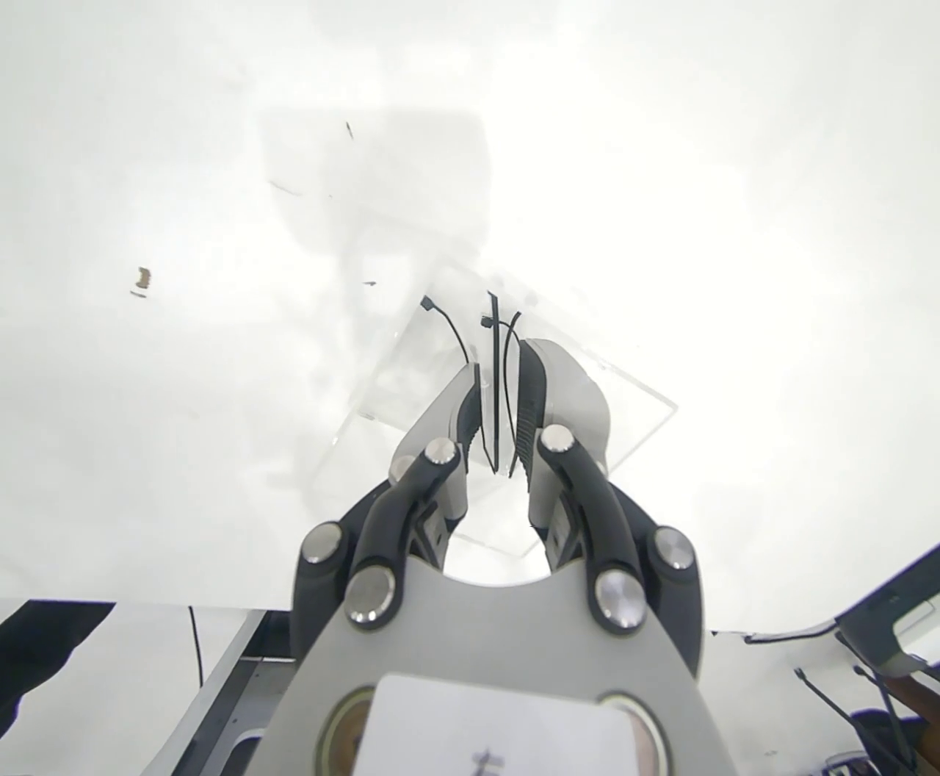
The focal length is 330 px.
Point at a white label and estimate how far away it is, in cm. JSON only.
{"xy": [426, 726], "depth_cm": 4.2}
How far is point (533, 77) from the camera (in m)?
0.10
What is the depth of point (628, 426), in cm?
16.7
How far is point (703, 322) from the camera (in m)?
0.14
